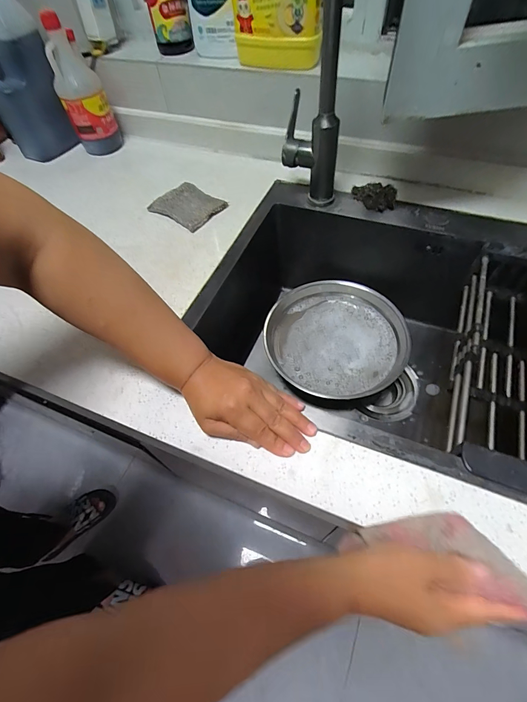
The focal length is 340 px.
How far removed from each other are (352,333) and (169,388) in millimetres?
370

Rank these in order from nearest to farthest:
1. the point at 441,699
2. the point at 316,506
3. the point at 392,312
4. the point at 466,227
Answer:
the point at 316,506
the point at 466,227
the point at 392,312
the point at 441,699

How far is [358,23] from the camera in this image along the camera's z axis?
0.618 m

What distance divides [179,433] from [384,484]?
22.4 cm

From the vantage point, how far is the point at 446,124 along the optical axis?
537 millimetres

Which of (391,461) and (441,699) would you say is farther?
(441,699)

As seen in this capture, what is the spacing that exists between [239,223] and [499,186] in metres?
0.458

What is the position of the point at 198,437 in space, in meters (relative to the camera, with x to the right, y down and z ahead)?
(-0.072, 0.096, 0.375)

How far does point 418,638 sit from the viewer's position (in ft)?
2.904

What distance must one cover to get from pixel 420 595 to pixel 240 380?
23.3cm

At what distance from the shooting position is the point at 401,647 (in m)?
0.890

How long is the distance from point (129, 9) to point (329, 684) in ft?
5.903

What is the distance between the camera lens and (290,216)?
618mm

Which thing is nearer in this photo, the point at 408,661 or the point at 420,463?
the point at 420,463

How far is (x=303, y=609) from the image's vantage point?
25.8cm

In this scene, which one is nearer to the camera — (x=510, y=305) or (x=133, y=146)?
(x=510, y=305)

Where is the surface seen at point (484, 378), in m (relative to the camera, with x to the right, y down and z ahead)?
(0.321, 0.040, 0.491)

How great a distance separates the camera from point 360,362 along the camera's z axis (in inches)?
23.56

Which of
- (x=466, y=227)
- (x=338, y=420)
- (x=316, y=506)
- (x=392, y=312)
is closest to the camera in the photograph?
(x=316, y=506)

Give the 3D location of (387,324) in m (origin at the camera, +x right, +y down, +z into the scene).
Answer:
(0.239, -0.051, 0.647)

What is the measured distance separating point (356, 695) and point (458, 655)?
0.277 meters

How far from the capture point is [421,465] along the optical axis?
1.137 feet

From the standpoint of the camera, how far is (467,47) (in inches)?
14.41
